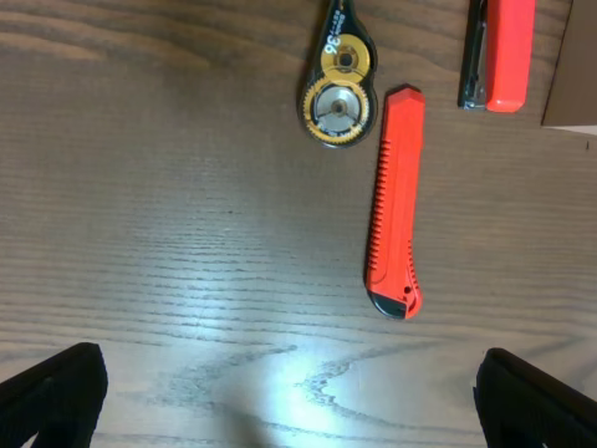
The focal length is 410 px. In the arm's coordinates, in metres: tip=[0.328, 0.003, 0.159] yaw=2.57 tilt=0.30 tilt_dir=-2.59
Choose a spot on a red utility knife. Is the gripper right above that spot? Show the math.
Red utility knife: pixel (396, 224)
Spot straight below the gripper: (253, 227)
Offset right in the image: about 0.090 m
Offset up in the image: about 0.002 m
Image right, in the arm's axes = (cos(yaw), sin(yaw)) = (cos(2.57), sin(2.57)) = (-0.841, 0.541)
Image up, in the arm's axes = (-sin(yaw), cos(yaw)) = (-0.541, -0.841)
Move = offset right * image right + offset up * image up = 0.090 * (-0.841, 0.541) + 0.002 * (-0.541, -0.841) = (-0.077, 0.047) m
New position = tip + move = (0.328, 0.003) + (-0.077, 0.047) = (0.251, 0.050) m
Length of the move = sqrt((-0.077)^2 + 0.047^2) = 0.090 m
Lined up (within 0.02 m)? 0.090 >= 0.02, so no
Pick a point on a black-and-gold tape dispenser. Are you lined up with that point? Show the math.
Black-and-gold tape dispenser: pixel (337, 105)
Spot straight below the gripper: (253, 227)
Offset right in the image: about 0.050 m
Offset up in the image: about 0.075 m
Image right, in the arm's axes = (cos(yaw), sin(yaw)) = (cos(2.57), sin(2.57)) = (-0.841, 0.541)
Image up, in the arm's axes = (-sin(yaw), cos(yaw)) = (-0.541, -0.841)
Move = offset right * image right + offset up * image up = 0.050 * (-0.841, 0.541) + 0.075 * (-0.541, -0.841) = (-0.083, -0.036) m
New position = tip + move = (0.328, 0.003) + (-0.083, -0.036) = (0.245, -0.033) m
Length of the move = sqrt((-0.083)^2 + (-0.036)^2) = 0.090 m
Lined up (within 0.02 m)? 0.090 >= 0.02, so no
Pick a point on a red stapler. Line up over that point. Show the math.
Red stapler: pixel (501, 57)
Spot straight below the gripper: (253, 227)
Offset right in the image: about 0.133 m
Offset up in the image: about 0.100 m
Image right, in the arm's axes = (cos(yaw), sin(yaw)) = (cos(2.57), sin(2.57)) = (-0.841, 0.541)
Image up, in the arm's axes = (-sin(yaw), cos(yaw)) = (-0.541, -0.841)
Move = offset right * image right + offset up * image up = 0.133 * (-0.841, 0.541) + 0.100 * (-0.541, -0.841) = (-0.166, -0.012) m
New position = tip + move = (0.328, 0.003) + (-0.166, -0.012) = (0.162, -0.009) m
Length of the move = sqrt((-0.166)^2 + (-0.012)^2) = 0.166 m
Lined up to begin with (within 0.02 m)? 0.166 >= 0.02, so no
